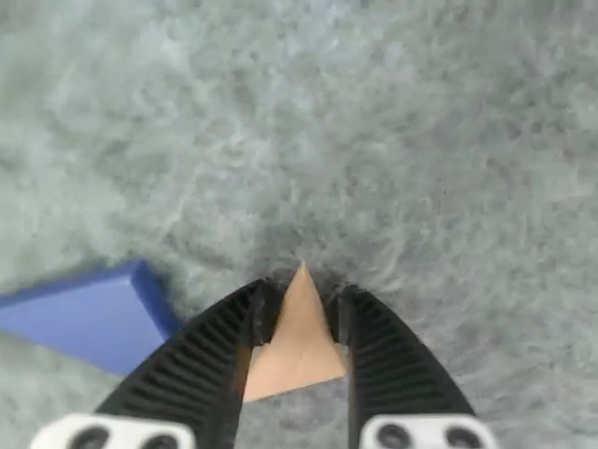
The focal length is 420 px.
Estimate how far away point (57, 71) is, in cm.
9.6
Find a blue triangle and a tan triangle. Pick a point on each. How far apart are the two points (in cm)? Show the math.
Blue triangle: pixel (106, 318), depth ≈ 10.9 cm
Tan triangle: pixel (302, 357), depth ≈ 11.8 cm
Gap in the image plane ≈ 5.2 cm
Depth gap = 11.8 - 10.9 = 0.9 cm
Straight-line distance = √(gap in the image plane² + depth gap²) = √(5.2² + 0.9²) = 5.3 cm
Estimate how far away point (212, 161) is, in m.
0.10
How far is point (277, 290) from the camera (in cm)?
11.7
